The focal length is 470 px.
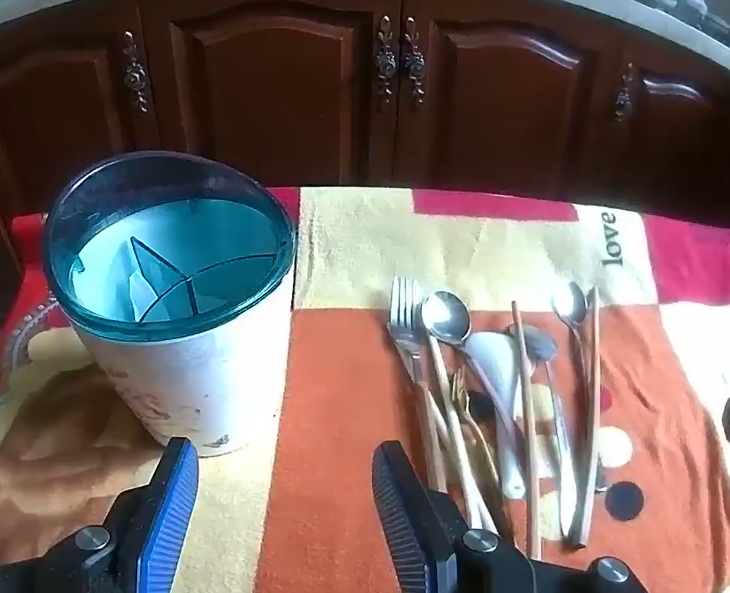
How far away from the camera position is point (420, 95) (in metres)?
0.715

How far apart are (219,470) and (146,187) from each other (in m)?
0.168

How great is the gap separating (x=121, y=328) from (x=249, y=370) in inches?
2.66

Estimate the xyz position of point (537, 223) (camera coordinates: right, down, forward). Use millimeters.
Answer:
(157, -67, 398)

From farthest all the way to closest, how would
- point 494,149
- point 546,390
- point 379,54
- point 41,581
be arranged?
point 494,149, point 379,54, point 546,390, point 41,581

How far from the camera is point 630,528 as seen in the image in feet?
0.757

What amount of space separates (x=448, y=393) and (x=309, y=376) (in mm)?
92

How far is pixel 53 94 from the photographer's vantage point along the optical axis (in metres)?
0.617

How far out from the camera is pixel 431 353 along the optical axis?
1.076 feet

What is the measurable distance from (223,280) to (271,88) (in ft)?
1.824

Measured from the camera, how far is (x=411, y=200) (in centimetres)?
38.8

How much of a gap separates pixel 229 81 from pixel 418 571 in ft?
2.453

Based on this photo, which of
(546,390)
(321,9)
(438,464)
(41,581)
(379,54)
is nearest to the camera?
(41,581)

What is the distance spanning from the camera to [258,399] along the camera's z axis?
0.242 m

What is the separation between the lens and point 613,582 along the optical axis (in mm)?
65

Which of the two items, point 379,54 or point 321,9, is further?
point 379,54

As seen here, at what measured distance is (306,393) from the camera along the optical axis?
11.56 inches

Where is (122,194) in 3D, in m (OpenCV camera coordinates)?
(-0.131, -0.060, 0.228)

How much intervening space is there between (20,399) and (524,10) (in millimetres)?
828

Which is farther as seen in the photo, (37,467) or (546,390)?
(546,390)

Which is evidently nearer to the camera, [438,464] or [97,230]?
[97,230]

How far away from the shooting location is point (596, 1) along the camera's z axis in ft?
1.929

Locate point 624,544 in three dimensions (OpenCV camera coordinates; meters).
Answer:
(0.166, 0.141, 0.222)
